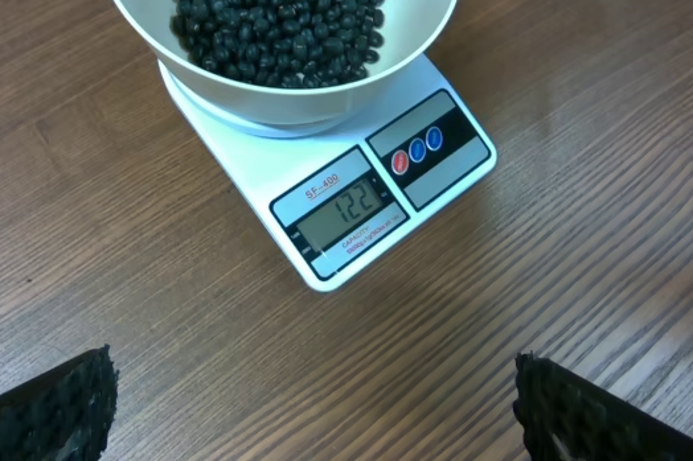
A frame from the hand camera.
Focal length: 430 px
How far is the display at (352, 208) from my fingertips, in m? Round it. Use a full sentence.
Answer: The separation between the fingertips and the display at (352, 208) measures 0.17 meters.
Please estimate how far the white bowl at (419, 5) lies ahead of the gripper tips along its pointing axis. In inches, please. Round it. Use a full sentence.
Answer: To be level with the white bowl at (419, 5), the gripper must still advance 7 inches.
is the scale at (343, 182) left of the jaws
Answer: no
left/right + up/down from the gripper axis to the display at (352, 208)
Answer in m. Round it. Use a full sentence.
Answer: The gripper should go 0.02 meters to the right and 0.03 meters down.
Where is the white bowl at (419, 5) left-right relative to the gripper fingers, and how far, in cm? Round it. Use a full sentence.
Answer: The left/right displacement of the white bowl at (419, 5) relative to the tool tip is 5 centimeters to the right.
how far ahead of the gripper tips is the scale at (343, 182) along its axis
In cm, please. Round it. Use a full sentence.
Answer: The remaining forward travel before the fingers are even with the scale at (343, 182) is 17 centimeters.
